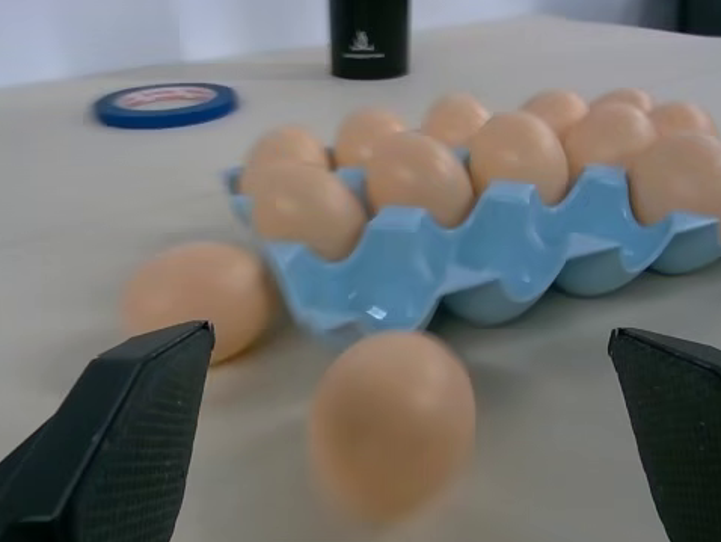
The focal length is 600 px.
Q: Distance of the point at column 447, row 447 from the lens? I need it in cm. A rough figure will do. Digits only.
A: 14
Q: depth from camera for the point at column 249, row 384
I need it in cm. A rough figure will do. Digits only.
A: 19
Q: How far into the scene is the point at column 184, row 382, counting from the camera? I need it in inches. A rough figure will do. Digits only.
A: 3
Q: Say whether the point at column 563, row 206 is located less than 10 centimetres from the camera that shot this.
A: no
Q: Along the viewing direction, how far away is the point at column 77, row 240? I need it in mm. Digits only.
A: 294
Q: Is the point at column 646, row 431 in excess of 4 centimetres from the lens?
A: yes
